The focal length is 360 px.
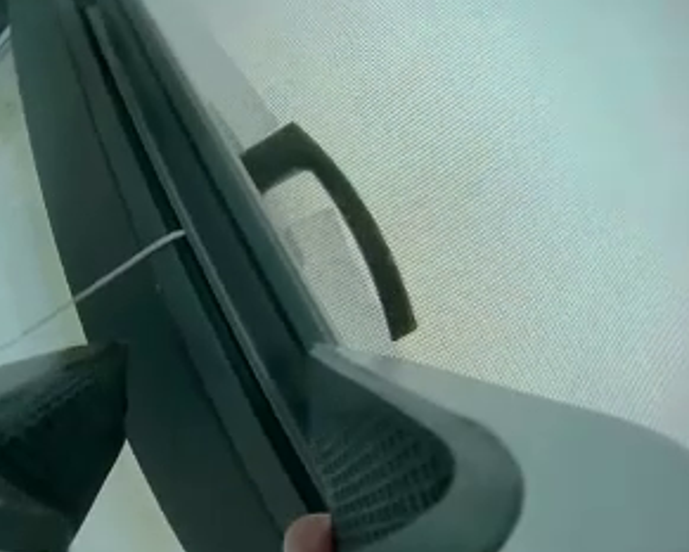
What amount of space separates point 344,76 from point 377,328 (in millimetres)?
148

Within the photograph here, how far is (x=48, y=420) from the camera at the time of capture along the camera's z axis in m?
0.056

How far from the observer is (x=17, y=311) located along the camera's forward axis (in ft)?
0.982

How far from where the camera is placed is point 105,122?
0.150m

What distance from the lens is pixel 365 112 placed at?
20.4cm

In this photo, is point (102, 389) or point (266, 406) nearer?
point (102, 389)

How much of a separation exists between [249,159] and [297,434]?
13.8 cm

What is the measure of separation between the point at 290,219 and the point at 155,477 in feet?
0.528

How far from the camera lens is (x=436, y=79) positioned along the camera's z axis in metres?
0.197

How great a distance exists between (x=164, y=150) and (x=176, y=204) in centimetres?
3.1

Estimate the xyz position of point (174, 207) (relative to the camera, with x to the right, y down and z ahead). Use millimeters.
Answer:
(-78, -30, 152)

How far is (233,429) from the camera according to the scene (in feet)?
0.503

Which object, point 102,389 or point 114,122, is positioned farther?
point 114,122

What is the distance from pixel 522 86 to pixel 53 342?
43.6 centimetres

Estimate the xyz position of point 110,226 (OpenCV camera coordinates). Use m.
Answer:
(-0.121, -0.021, 0.160)

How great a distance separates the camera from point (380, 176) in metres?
0.206

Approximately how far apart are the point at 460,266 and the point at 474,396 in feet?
0.426

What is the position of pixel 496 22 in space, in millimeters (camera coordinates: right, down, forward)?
(104, -143, 189)

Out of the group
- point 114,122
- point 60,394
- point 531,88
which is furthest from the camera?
point 531,88

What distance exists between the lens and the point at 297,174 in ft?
0.607

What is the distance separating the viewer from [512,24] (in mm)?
188

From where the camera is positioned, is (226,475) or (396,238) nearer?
(226,475)

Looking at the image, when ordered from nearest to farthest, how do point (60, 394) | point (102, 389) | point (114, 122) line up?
point (60, 394) < point (102, 389) < point (114, 122)
